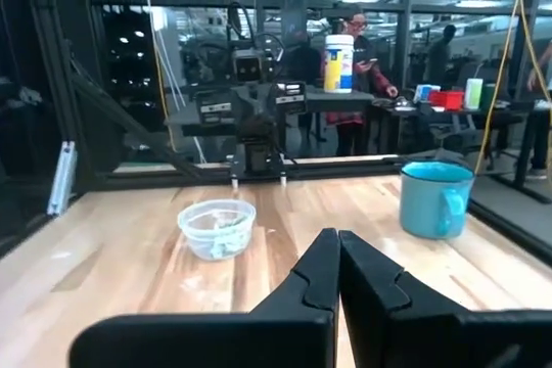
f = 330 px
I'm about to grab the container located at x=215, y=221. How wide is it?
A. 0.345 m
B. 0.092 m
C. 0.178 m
B.
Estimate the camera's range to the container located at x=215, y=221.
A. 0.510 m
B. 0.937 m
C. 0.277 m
A.
